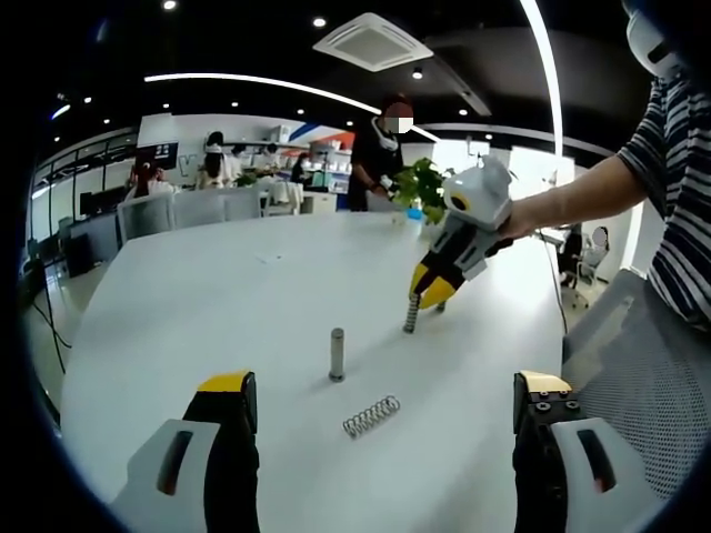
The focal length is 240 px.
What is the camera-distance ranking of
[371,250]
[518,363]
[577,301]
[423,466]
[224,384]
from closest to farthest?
[224,384] → [423,466] → [518,363] → [371,250] → [577,301]

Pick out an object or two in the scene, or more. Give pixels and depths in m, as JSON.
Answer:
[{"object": "spring", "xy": [370, 415], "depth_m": 0.179}, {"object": "bare pin", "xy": [337, 353], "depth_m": 0.203}]

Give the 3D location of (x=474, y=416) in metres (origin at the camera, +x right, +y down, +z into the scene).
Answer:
(0.094, 0.137, 0.180)

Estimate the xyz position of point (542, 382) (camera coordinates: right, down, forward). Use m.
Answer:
(0.076, 0.049, 0.078)

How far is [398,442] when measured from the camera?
6.09 inches

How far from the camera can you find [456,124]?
3773mm

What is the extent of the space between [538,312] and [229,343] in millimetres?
536

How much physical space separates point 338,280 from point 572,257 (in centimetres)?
332.3

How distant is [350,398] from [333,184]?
4.401 m

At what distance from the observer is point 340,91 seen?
3.322 metres

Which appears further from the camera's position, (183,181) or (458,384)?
(183,181)

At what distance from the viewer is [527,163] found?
136.02 inches

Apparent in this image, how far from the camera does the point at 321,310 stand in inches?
13.26

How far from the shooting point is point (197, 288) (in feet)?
1.089

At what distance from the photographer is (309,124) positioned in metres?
4.220

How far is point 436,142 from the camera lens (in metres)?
4.622

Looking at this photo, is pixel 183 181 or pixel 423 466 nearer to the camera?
pixel 423 466

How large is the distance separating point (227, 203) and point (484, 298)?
1242 mm
